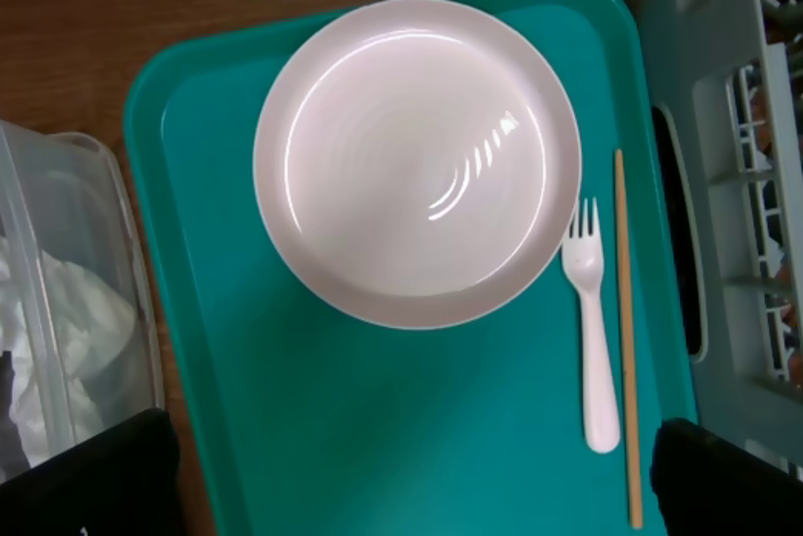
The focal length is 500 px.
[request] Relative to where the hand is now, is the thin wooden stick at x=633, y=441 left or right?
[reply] My answer: right.
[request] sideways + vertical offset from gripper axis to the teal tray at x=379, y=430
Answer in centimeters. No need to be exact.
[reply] It's 2 cm left and 16 cm down in the gripper's frame.
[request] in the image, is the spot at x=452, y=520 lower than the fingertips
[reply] Yes.
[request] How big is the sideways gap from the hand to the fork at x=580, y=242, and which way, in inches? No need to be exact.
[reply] 4 in right, approximately.
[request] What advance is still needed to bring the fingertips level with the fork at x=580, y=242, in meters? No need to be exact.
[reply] Around 0.20 m to go.
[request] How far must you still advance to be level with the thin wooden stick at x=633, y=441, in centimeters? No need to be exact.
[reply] Around 16 cm forward.
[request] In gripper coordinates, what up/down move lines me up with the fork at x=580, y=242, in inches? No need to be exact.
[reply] The up/down offset of the fork at x=580, y=242 from the tool axis, in the tool frame, is 2 in down.
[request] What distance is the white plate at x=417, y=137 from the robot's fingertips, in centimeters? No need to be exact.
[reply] 23 cm, roughly.
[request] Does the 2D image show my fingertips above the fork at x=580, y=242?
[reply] No.
